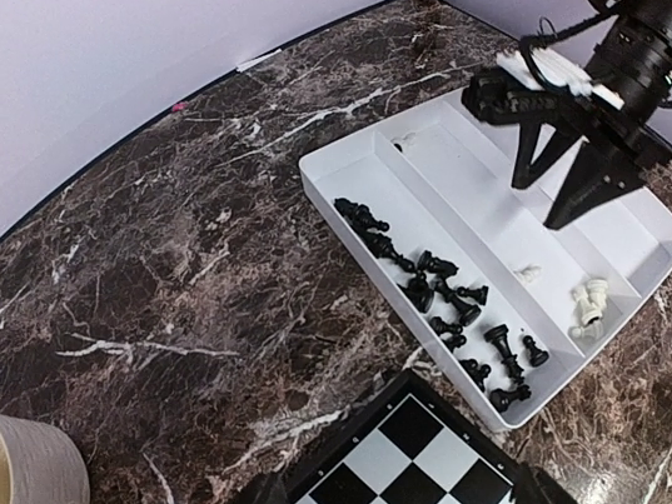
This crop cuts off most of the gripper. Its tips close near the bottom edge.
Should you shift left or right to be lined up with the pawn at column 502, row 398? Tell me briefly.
Looks like right.
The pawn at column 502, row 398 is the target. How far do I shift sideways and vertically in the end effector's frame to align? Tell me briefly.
You'd move 0.075m right and 0.113m down.
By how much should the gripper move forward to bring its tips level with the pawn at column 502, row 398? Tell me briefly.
0.160m more.
